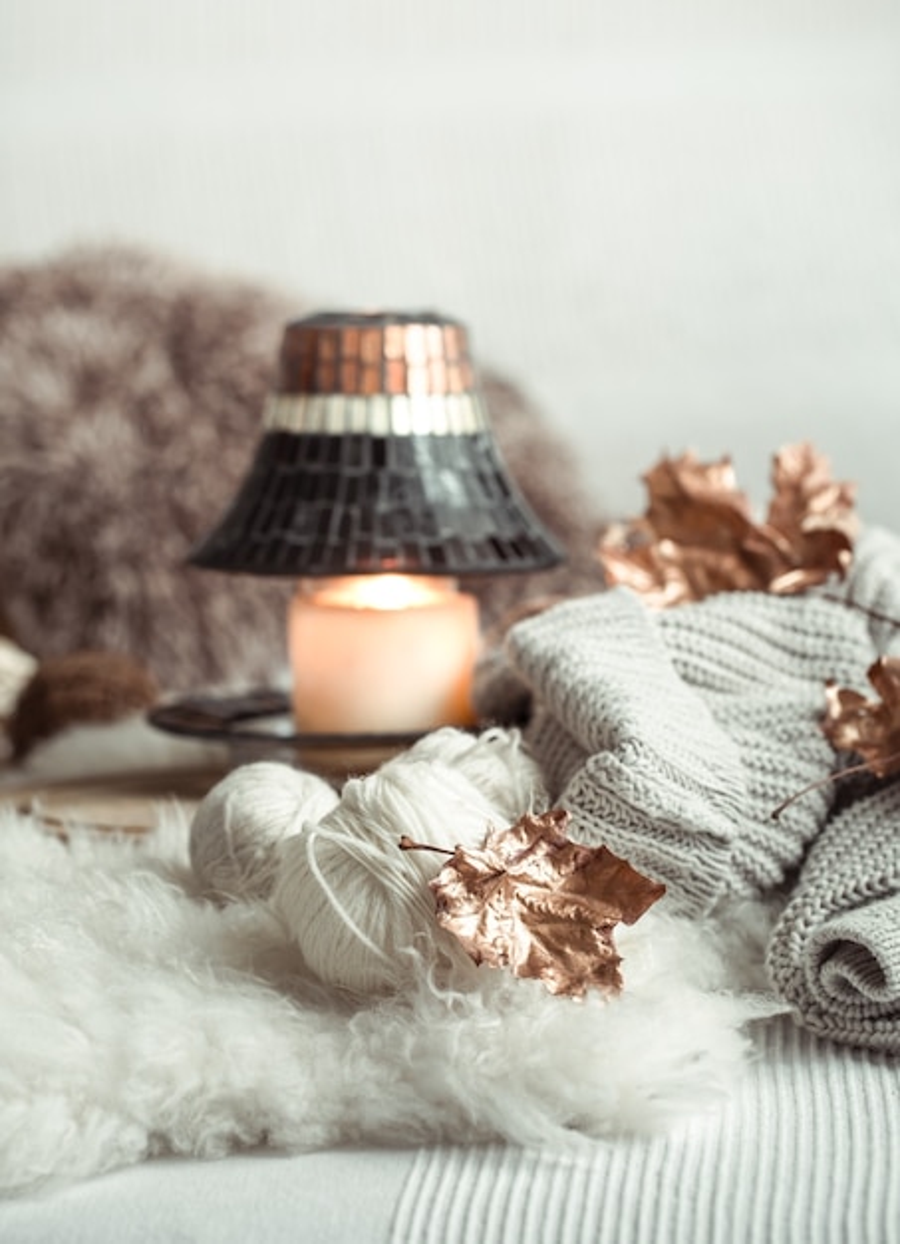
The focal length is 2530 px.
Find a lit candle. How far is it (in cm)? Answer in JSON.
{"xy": [382, 654], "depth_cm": 103.7}
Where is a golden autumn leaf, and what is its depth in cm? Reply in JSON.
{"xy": [543, 905], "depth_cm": 80.9}
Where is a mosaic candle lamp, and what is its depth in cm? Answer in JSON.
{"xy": [378, 519], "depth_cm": 102.9}
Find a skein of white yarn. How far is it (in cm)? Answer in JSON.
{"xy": [384, 881], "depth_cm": 81.3}
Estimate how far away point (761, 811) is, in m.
0.890
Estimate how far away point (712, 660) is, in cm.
93.9
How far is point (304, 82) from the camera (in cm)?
134.9
